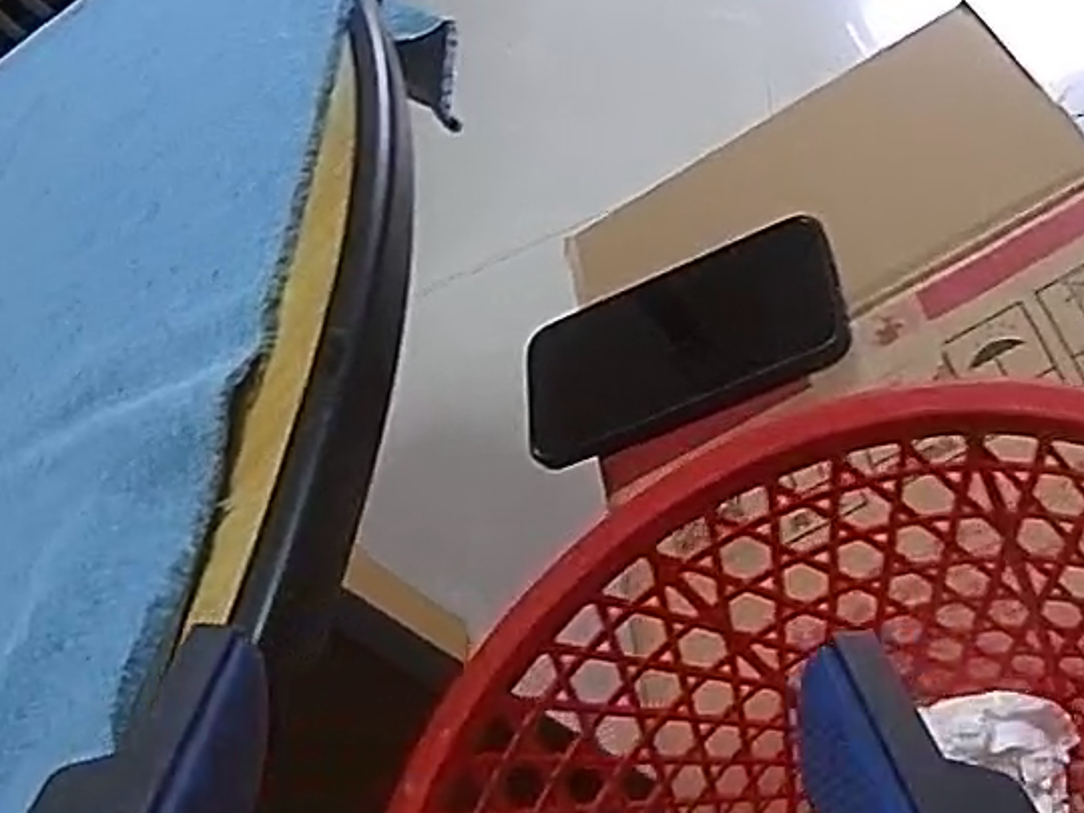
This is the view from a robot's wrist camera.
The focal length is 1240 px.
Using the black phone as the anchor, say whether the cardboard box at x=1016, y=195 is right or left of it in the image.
right
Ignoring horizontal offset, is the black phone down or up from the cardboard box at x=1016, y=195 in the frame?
down
